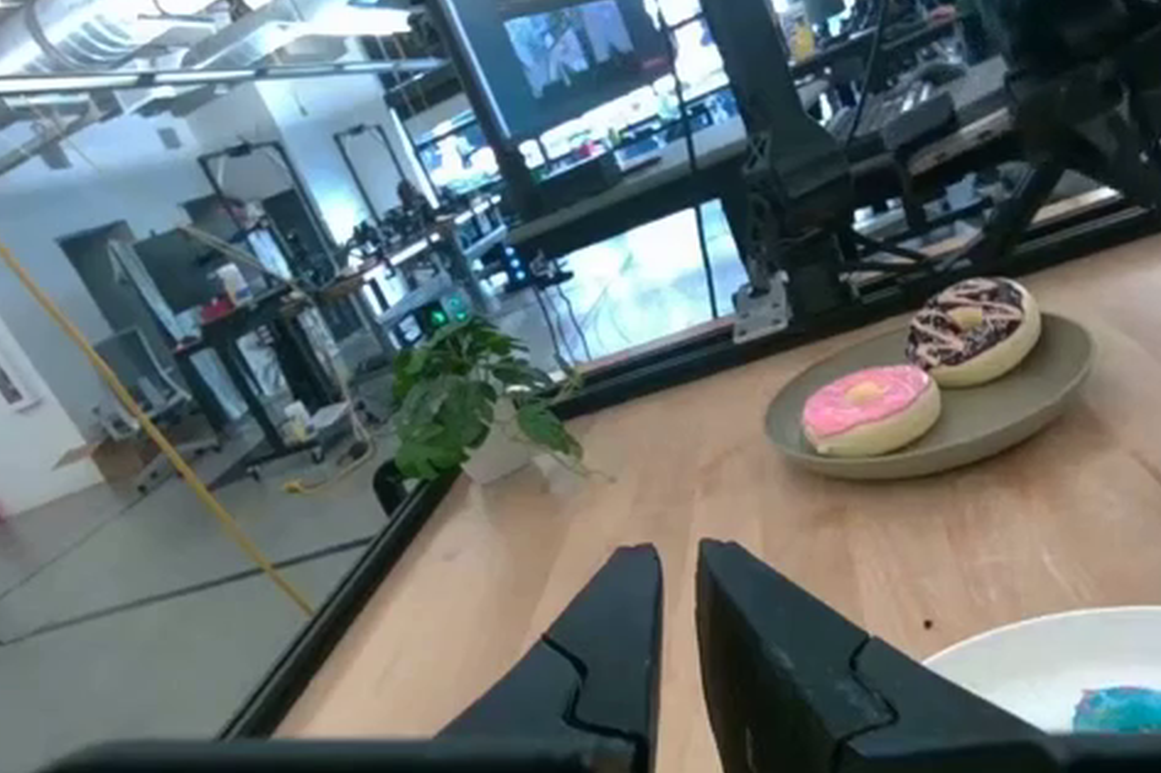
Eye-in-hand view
Prompt: Mirror the photo across its vertical centre line. From the pink donut, which way is the leafy plant now, left or right?
Response: right

Prompt: The grey plate at (968, 440) should sit in the middle of the final image. Adding canvas is not allowed, only trimming: which side, left or right?
Response: left

Prompt: After a horizontal mirror of the image, is the leafy plant found to the right or left of the pink donut?
Response: right

